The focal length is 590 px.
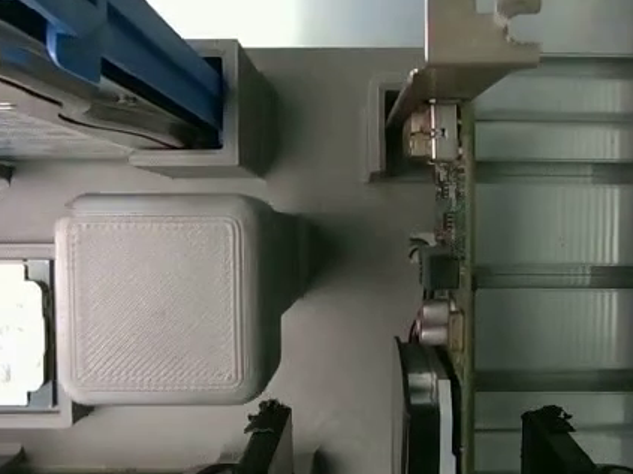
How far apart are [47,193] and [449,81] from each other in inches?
6.75

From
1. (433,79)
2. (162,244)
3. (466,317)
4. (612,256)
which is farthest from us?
(612,256)

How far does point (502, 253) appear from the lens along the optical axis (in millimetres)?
219

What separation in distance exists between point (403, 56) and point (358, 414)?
135mm

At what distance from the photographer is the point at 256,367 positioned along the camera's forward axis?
8.2cm

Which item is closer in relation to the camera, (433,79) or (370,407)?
(433,79)

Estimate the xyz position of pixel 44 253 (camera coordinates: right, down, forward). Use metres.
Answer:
(-0.096, 0.006, 0.219)

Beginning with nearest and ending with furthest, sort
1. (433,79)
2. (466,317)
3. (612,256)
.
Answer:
1. (433,79)
2. (466,317)
3. (612,256)

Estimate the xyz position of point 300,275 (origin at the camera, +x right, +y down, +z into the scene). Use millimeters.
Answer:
(-6, 14, 215)

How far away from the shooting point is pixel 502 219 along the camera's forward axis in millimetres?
219

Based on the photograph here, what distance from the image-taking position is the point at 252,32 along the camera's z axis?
0.226 m

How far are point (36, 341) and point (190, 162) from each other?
0.292 feet

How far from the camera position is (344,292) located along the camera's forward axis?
0.221m

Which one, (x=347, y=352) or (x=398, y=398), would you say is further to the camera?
(x=347, y=352)

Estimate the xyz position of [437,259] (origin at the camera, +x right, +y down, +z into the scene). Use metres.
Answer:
(0.031, 0.006, 0.148)

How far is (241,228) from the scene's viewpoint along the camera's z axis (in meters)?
0.080

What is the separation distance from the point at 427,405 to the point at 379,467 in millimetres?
90

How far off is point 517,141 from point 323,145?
73 mm

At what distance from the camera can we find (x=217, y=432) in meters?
0.226

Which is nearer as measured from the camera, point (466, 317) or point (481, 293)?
point (466, 317)

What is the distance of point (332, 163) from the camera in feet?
0.722

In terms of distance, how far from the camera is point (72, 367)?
0.083 meters

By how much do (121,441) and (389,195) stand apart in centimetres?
13.7
